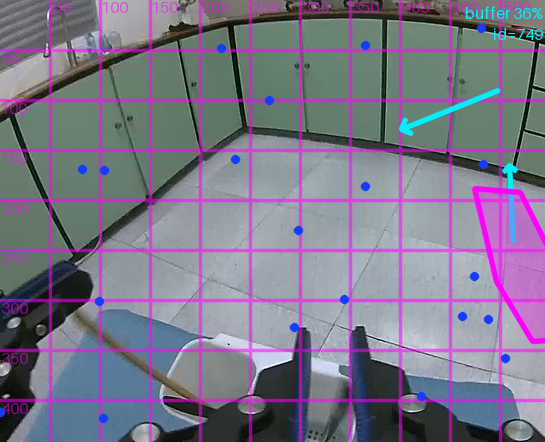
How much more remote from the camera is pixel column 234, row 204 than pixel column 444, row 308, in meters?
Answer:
0.65 meters
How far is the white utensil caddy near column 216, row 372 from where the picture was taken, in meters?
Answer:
0.28 meters
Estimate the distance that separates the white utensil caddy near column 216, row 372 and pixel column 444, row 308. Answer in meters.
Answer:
0.94 meters
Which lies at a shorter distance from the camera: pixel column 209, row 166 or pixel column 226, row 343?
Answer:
pixel column 226, row 343
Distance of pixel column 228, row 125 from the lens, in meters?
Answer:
2.18 meters
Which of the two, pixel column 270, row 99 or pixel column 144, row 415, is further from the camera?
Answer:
pixel column 270, row 99
